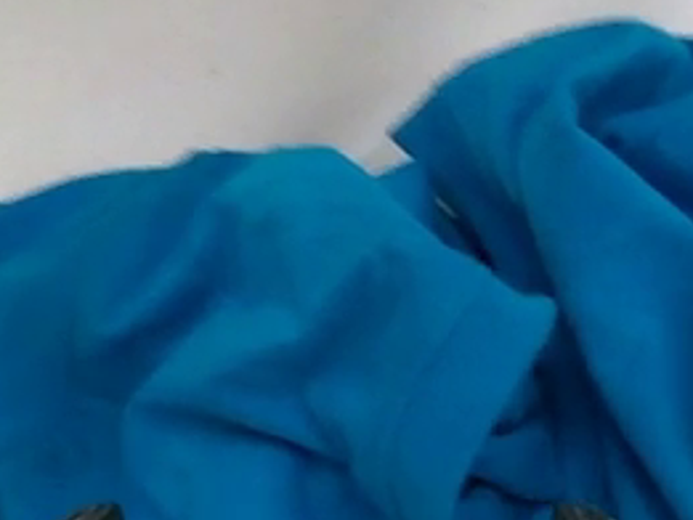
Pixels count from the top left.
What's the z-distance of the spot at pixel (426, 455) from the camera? 18.7 cm
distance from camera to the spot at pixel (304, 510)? 21.4 cm
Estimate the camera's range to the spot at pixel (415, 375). 19.1 cm
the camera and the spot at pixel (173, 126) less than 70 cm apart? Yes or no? yes
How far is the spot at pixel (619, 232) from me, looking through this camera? 21.8 cm
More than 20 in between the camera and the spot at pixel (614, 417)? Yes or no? no
